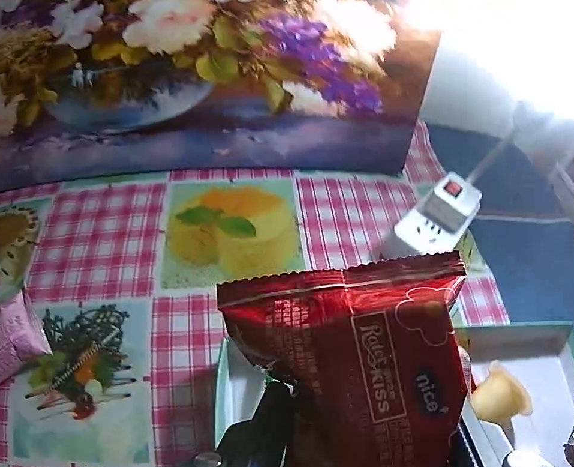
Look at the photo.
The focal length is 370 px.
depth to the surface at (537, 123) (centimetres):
24.2
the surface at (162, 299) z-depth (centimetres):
25.8
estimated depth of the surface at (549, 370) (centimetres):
23.7
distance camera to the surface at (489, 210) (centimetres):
36.2
